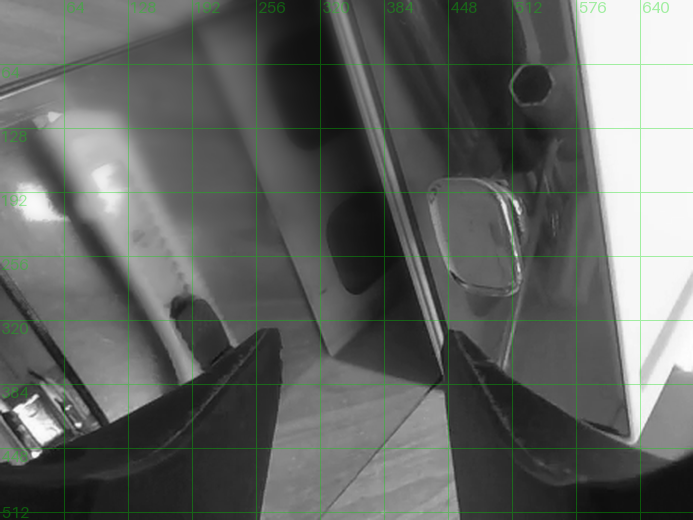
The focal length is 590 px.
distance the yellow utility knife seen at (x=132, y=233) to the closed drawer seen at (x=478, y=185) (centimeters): 11
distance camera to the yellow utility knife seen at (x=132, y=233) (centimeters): 20
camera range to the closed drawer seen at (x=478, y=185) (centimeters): 16
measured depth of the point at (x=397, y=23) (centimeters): 17
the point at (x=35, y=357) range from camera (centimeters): 20
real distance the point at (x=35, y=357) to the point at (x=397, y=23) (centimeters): 15
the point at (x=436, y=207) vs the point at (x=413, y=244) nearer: point at (x=436, y=207)
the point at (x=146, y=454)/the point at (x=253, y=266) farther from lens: point at (x=253, y=266)
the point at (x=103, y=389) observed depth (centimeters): 21
